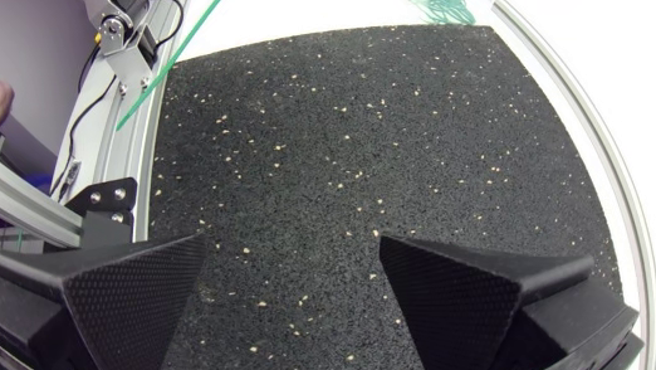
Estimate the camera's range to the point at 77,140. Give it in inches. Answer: About 13 in.
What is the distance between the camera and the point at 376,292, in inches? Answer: About 10 in.
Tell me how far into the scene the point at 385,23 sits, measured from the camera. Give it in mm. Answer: About 430 mm.
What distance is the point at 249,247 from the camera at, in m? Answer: About 0.26 m.
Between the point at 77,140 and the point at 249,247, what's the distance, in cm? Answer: About 37 cm.
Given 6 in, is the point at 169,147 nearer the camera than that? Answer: No.
